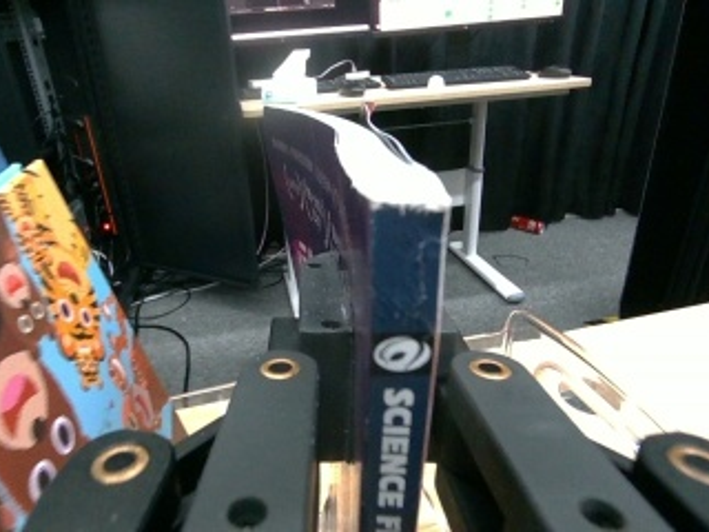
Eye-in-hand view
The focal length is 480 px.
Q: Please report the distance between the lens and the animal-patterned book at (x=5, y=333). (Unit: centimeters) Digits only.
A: 12.3
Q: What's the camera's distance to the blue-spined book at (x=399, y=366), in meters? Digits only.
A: 0.065
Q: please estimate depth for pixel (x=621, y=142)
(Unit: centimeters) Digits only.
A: 235.9
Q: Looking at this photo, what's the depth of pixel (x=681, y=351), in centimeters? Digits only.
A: 48.1
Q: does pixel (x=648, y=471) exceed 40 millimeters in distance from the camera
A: Yes
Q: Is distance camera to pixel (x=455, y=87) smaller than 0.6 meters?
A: No
